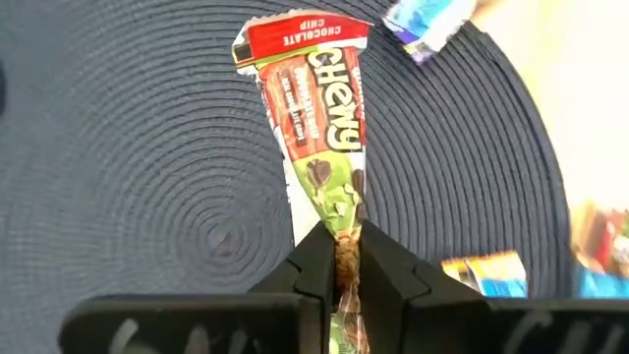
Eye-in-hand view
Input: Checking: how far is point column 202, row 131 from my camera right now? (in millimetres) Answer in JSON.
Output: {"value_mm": 173}
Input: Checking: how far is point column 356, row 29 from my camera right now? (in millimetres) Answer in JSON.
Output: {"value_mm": 89}
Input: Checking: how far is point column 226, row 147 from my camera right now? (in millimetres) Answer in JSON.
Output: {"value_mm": 172}
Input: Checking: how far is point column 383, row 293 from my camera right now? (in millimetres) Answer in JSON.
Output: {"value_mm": 70}
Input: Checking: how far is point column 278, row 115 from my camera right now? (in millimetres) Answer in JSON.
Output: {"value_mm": 90}
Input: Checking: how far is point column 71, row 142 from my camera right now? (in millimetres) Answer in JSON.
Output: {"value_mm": 168}
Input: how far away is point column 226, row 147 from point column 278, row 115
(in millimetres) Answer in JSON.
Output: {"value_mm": 91}
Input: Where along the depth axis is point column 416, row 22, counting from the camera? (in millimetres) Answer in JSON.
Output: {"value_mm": 166}
